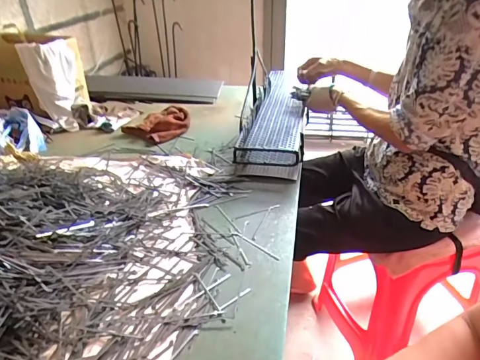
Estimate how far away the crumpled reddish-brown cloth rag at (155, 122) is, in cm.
113.5
